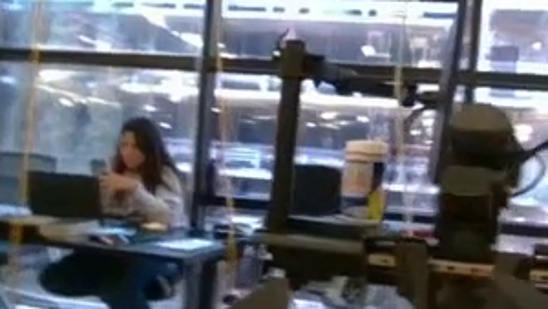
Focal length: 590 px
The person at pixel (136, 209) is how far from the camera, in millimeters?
2707 mm

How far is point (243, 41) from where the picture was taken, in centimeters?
324.4 cm

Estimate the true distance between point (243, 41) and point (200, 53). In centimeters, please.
26.0 cm

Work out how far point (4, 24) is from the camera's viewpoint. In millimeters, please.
3581 mm

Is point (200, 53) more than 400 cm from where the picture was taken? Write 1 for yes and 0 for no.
0

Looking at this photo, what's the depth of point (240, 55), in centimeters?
325.3 cm

